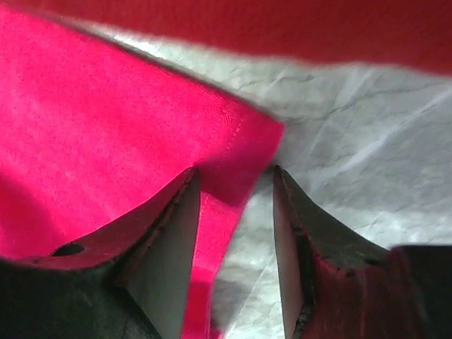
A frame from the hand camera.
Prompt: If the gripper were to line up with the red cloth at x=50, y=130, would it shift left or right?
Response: left

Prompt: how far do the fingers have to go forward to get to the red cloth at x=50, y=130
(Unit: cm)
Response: 1.4 cm

